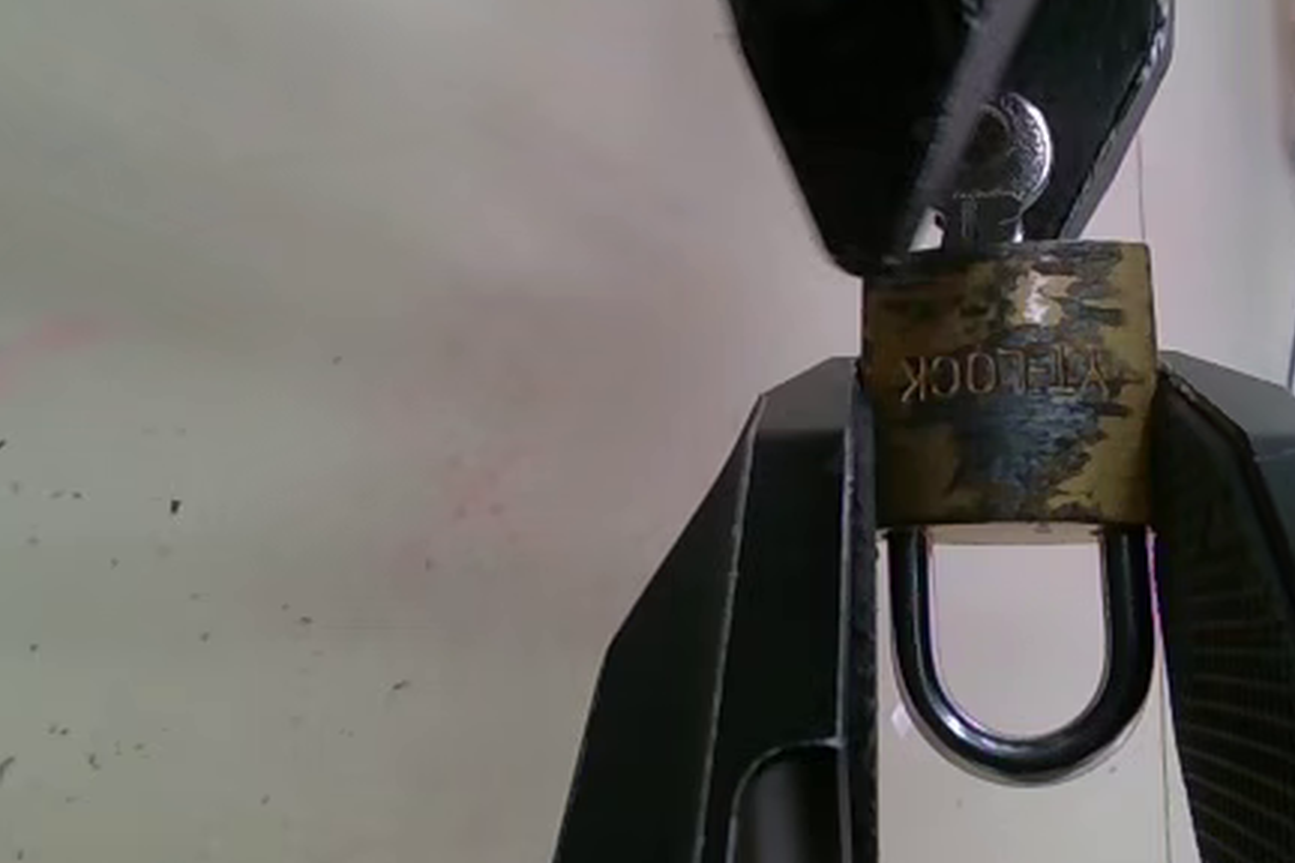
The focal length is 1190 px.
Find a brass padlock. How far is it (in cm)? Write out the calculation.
Pixel: (1005, 355)
Edges: (1001, 248), (1019, 535)
Size in the image = √((1019 − 1001)² + (535 − 248)²) = 288 px
Physical size ≈ 2.2 cm
Depth = focal length × physical size ÷ size in the image = 1190 × 2.2 ÷ 288 = 9.1 cm
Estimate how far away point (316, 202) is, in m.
0.15
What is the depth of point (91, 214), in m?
0.13
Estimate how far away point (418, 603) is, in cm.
14.8
